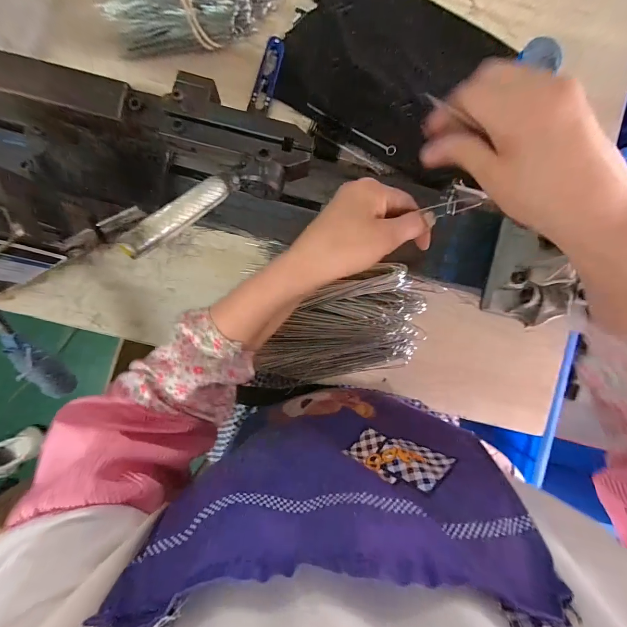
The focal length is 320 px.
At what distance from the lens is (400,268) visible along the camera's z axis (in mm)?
355

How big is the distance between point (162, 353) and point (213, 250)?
17.7cm

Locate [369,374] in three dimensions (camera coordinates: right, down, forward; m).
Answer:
(0.074, 0.080, 0.417)

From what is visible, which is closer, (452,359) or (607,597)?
(607,597)

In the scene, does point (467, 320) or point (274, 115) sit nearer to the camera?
point (274, 115)

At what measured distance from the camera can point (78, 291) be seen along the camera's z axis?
39.7 cm

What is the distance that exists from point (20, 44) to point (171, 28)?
16.8cm

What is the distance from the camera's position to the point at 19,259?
28.5cm

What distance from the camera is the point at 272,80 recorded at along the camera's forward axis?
0.39 meters

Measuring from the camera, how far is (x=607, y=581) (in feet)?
0.52

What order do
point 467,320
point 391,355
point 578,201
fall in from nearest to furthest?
point 578,201
point 391,355
point 467,320

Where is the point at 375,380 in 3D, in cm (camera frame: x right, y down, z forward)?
(8.2, 8.9, 41.7)

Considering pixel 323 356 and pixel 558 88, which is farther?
pixel 323 356

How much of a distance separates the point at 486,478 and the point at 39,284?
0.51m

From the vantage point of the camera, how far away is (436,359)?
1.445 feet

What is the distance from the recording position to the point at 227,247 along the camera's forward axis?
400 millimetres

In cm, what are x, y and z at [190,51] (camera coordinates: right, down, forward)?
(-14.8, -31.7, 38.4)

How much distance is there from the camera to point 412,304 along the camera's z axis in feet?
1.22

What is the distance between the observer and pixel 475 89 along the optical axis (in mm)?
199

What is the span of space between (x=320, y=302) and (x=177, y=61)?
0.34 metres

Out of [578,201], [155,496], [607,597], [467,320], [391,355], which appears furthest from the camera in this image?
[467,320]

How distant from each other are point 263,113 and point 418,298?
29.4cm

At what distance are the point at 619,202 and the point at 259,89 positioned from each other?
15.14 inches
